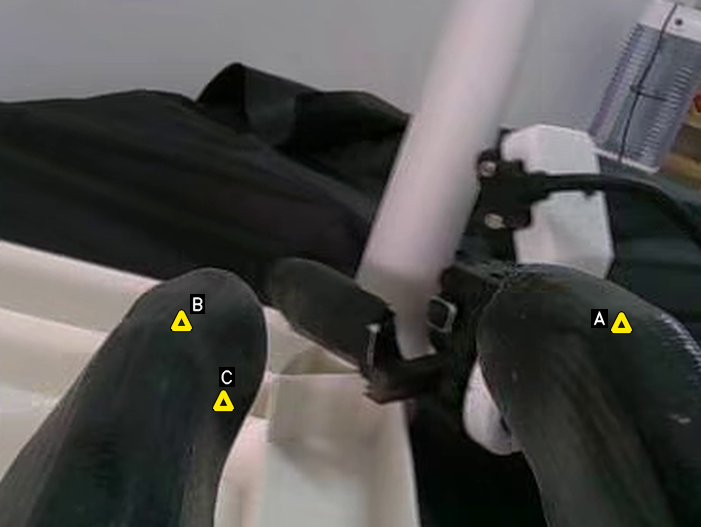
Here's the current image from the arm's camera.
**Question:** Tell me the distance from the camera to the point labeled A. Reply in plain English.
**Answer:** The point labeled A sits about 7.5 centimetres away.

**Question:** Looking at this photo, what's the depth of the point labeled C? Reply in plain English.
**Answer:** It's about 7.9 centimetres away.

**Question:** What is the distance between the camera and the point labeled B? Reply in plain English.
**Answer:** The camera is 8.0 centimetres from the point labeled B.

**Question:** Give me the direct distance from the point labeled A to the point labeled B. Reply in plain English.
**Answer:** I get 4.4 centimetres.

